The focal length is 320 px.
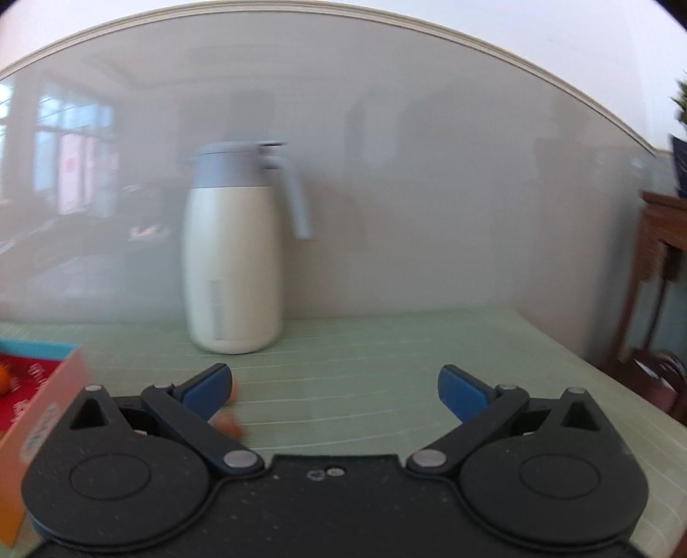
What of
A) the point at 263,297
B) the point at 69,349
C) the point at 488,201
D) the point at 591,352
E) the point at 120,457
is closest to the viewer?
the point at 120,457

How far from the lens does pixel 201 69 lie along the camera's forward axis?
37.8 centimetres

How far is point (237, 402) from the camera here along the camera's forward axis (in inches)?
11.85

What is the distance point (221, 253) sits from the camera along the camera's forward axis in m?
0.353

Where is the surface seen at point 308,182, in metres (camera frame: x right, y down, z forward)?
(-0.040, -0.166, 0.465)

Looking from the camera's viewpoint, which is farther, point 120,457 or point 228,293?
point 228,293

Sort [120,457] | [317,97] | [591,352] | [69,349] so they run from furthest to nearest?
[591,352] > [317,97] > [69,349] > [120,457]

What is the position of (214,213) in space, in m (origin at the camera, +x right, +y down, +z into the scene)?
(-0.140, -0.091, 0.345)

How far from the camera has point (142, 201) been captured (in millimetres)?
420

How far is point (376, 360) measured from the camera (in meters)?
0.391

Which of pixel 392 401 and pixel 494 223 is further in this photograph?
pixel 494 223

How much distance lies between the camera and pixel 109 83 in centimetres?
34.4

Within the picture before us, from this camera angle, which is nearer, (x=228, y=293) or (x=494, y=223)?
(x=228, y=293)

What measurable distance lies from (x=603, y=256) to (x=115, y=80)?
1.170 m

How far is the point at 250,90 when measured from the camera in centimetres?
40.6

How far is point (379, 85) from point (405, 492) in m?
0.543

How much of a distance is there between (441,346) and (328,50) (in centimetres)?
49.3

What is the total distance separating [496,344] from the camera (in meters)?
0.434

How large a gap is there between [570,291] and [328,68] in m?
0.735

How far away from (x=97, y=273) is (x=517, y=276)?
2.622 ft

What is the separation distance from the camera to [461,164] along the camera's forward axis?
19.74 inches

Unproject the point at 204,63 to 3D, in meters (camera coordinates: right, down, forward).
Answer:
(-0.204, -0.358, 0.375)

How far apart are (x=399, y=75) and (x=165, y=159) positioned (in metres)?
0.399
